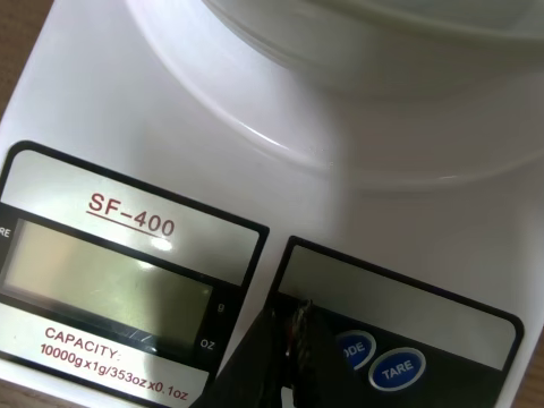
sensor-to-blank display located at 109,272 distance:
96mm.
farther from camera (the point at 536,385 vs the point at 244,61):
The point at 536,385.
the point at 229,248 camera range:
96mm.
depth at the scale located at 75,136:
95mm.
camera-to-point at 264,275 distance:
96mm.
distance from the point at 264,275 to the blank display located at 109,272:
40mm.
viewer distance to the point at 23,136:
95mm.
